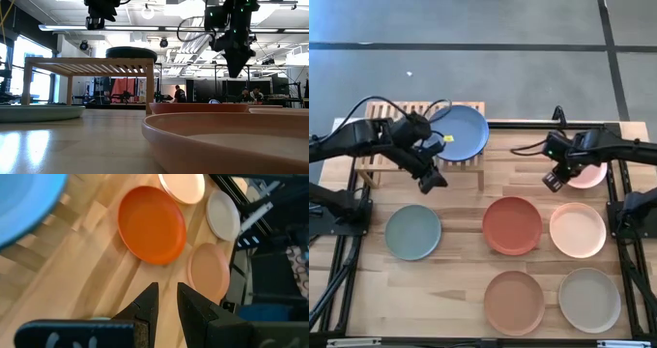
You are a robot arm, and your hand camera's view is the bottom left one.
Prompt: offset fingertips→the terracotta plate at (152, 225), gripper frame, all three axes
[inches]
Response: Left 0.8 inches, up 0.3 inches, forward 12.7 inches

